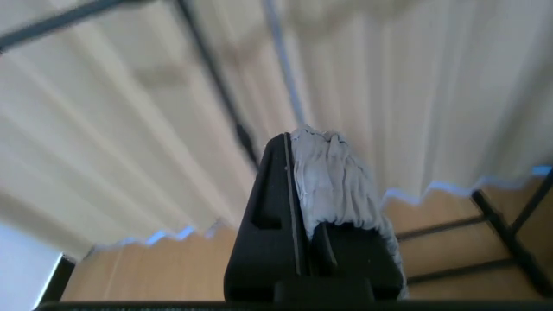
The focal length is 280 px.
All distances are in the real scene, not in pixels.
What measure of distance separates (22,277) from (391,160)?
1.702 metres

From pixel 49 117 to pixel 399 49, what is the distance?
1024 mm

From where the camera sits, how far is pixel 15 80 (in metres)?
0.759

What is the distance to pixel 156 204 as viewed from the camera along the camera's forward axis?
122.3cm

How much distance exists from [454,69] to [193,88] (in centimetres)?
74.9

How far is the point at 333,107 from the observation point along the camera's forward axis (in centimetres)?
89.8

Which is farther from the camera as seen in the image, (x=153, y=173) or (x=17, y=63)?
(x=153, y=173)

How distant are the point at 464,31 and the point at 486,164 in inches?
22.97

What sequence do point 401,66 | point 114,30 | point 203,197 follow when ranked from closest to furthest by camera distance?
point 114,30 → point 401,66 → point 203,197

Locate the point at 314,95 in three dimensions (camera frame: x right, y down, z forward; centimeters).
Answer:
(11.7, -17.1, 82.7)

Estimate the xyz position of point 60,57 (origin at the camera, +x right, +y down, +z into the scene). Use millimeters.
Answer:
(-545, -247, 722)

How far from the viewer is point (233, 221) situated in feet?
4.392

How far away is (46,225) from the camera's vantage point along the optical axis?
1.307 meters

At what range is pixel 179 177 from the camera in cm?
113.9

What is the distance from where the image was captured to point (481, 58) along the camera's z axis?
78.1 cm

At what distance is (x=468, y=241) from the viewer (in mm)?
1077

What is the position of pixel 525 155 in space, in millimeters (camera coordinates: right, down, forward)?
(913, 3, 1034)

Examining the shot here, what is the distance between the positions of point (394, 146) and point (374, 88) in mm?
308

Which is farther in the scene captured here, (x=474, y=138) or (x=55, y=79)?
(x=474, y=138)

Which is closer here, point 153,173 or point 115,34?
point 115,34

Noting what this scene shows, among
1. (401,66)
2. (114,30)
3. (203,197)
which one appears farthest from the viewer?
(203,197)

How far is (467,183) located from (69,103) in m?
1.438

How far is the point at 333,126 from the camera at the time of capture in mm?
954
